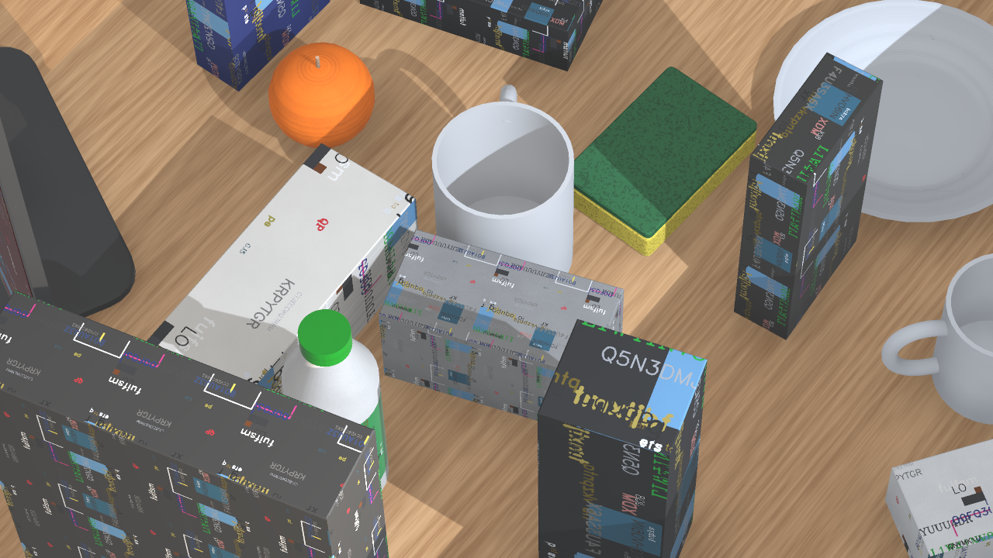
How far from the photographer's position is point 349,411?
1633 millimetres

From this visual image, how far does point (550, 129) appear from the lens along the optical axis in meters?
1.759

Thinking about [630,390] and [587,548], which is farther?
[587,548]

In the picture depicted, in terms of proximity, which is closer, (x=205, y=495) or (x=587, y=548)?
(x=205, y=495)

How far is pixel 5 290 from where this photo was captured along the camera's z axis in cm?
180.6

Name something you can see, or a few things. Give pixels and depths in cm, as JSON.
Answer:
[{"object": "mug", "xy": [953, 351], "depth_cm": 171.6}]

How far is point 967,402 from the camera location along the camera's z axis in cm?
174.3

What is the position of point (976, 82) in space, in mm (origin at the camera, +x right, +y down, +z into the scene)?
(315, -129, 1882)

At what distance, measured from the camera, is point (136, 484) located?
1464 mm

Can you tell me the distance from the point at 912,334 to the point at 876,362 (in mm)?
71

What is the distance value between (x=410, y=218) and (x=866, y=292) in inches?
11.53

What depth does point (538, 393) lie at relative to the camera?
1731 millimetres

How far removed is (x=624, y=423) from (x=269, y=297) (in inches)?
11.29

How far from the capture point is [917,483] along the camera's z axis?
1.686 meters

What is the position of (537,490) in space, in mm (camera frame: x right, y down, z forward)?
(25, 128, 1736)

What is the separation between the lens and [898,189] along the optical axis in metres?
1.839

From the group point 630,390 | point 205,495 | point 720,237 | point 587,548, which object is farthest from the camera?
point 720,237

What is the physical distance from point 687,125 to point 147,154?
1.156ft
